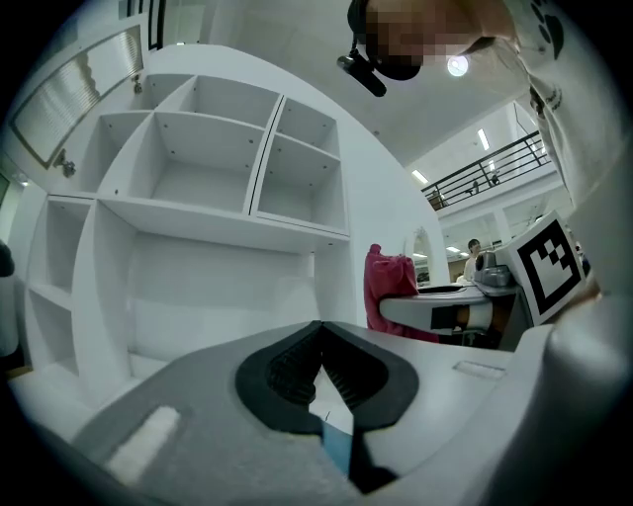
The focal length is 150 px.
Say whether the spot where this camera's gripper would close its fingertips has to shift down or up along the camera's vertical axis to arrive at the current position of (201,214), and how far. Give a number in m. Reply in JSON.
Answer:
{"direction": "up", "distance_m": 0.127}

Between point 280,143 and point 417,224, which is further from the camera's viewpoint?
point 417,224

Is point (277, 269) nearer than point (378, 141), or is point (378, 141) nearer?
point (277, 269)

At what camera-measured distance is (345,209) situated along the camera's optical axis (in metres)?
0.439

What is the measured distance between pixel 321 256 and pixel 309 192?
1.048 ft

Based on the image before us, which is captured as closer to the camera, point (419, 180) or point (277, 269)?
point (277, 269)

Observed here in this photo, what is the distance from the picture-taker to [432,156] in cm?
358.9

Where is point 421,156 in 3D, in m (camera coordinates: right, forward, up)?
(3.080, 3.433, 2.801)

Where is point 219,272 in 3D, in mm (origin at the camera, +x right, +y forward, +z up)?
(-328, 444, -70)

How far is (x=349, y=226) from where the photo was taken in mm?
426

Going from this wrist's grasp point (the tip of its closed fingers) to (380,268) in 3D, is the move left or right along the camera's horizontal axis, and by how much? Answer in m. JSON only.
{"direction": "right", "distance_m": 0.052}

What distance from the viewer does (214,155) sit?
16.57 inches

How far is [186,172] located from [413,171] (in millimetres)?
5987

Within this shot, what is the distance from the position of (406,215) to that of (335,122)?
3.031 feet

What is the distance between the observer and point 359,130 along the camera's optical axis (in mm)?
1127

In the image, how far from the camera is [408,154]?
3.601 metres

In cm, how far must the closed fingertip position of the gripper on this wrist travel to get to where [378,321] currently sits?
5.6

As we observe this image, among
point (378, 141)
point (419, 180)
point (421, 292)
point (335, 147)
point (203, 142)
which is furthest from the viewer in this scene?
point (419, 180)

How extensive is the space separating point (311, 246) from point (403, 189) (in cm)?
125.3

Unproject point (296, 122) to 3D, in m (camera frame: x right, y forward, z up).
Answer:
(-0.098, 0.562, 0.602)

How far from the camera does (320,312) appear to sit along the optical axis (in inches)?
20.64

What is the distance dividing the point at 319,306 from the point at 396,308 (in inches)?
17.46

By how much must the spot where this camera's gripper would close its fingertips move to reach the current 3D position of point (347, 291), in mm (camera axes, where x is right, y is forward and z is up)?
(77, 295, -58)

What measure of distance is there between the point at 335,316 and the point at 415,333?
1.186 ft

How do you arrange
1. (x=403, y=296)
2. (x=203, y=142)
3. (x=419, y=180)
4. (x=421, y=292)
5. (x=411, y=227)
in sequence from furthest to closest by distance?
(x=419, y=180) > (x=411, y=227) > (x=203, y=142) > (x=421, y=292) > (x=403, y=296)

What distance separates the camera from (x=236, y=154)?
1.429ft

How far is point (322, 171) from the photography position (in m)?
0.538
